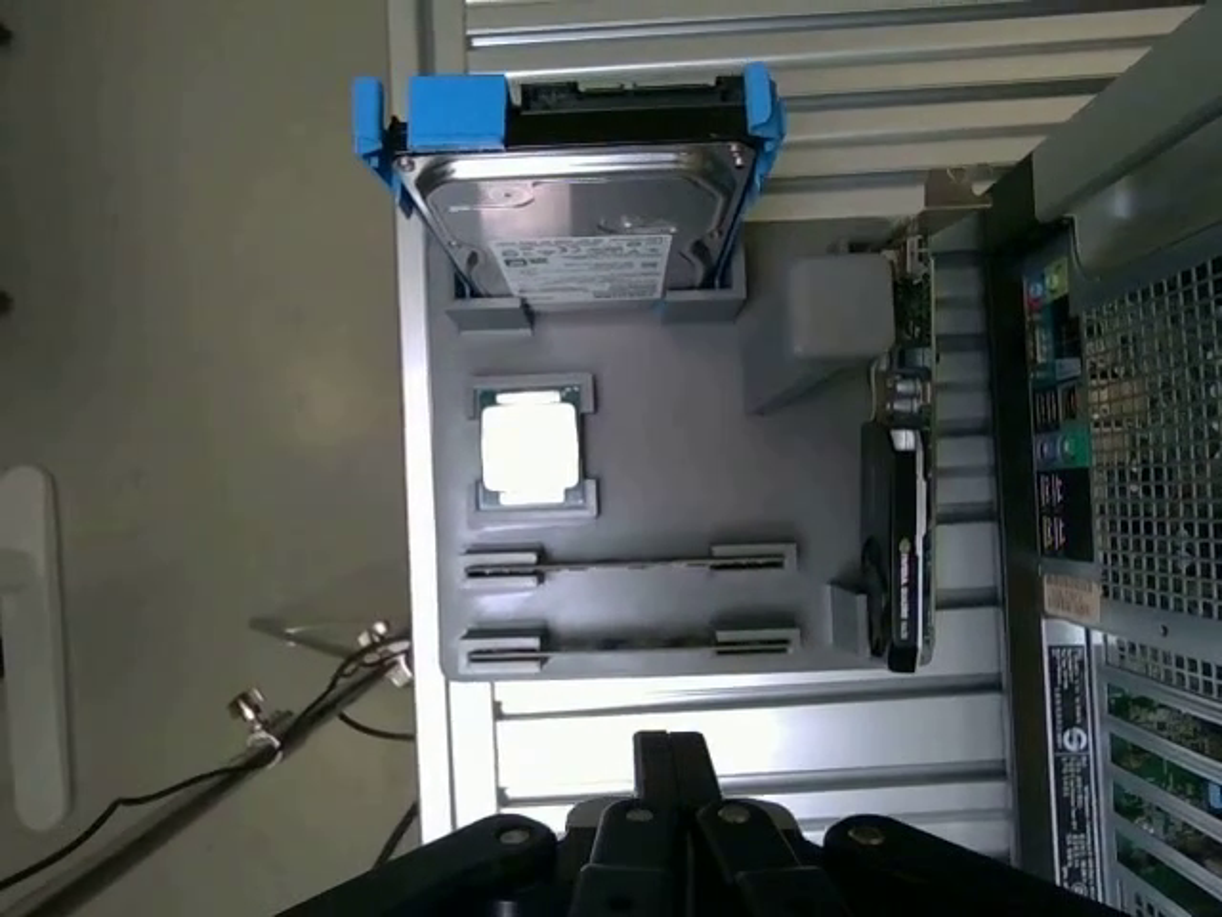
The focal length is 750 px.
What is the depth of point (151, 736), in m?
1.210
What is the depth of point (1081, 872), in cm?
31.9
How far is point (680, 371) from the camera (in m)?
0.343
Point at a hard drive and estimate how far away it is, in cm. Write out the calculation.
Pixel: (569, 195)
Opposite edges: (397, 194), (760, 182)
Size in pixels = √((760 - 397)² + (194 - 182)²) = 363 px
True size ≈ 10.7 cm
Depth = focal length × true size / size in pixels = 750 × 10.7 / 363 = 22.1 cm
